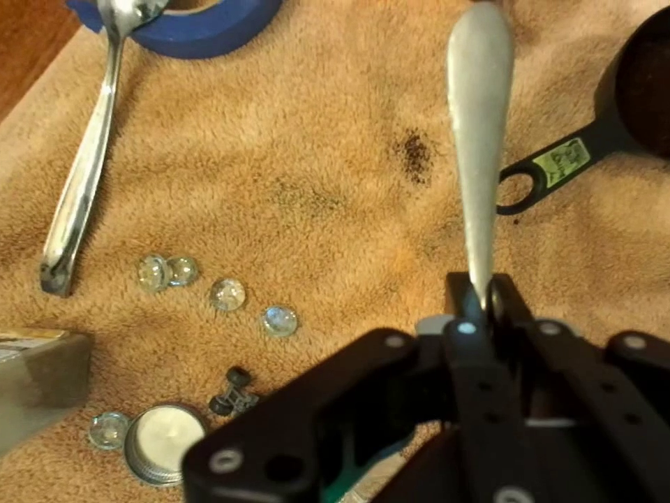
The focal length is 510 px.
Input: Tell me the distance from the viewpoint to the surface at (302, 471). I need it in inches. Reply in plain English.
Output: Measured from the camera, the surface at (302, 471) is 3.4 in away.
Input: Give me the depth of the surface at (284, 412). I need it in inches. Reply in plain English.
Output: The range from the camera to the surface at (284, 412) is 3.8 in.
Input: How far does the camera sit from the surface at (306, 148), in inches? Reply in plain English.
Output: In this image, the depth of the surface at (306, 148) is roughly 11.5 in.
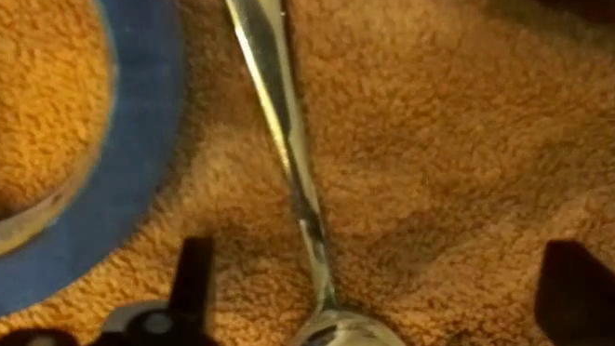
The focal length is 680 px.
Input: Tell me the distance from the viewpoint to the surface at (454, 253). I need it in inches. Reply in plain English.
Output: Measured from the camera, the surface at (454, 253) is 7.8 in away.
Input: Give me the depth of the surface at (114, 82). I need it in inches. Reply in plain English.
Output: The range from the camera to the surface at (114, 82) is 5.5 in.
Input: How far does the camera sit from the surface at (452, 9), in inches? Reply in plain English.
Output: In this image, the depth of the surface at (452, 9) is roughly 7.1 in.
